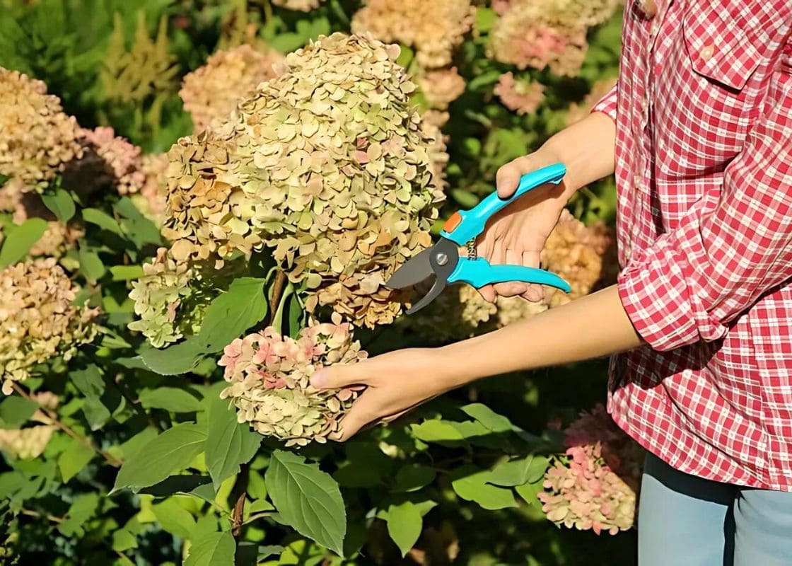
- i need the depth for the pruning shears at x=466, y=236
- ~58.8 in
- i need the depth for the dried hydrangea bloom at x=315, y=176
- ~55.4 in
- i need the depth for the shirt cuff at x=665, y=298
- ~53.5 in
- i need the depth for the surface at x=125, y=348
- ~75.8 in
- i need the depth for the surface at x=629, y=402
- ~62.8 in
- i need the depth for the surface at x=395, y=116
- ~57.4 in
